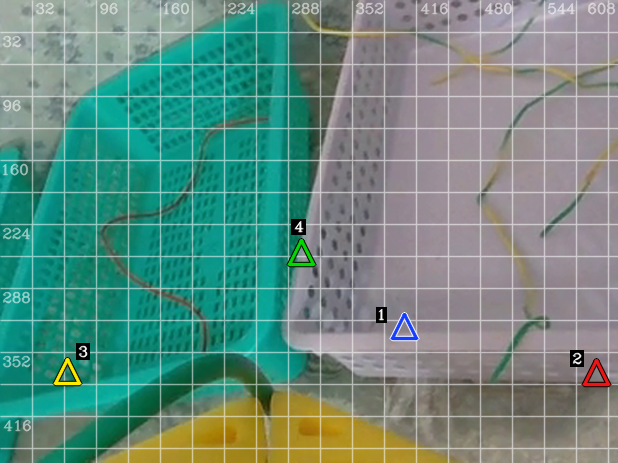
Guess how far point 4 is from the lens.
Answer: Approx. 43.9 cm.
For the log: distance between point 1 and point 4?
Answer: Approx. 9.0 cm.
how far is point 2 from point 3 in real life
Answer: Approx. 39.8 cm.
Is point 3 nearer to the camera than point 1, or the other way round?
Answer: Point 1.
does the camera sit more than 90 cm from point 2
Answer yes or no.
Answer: No.
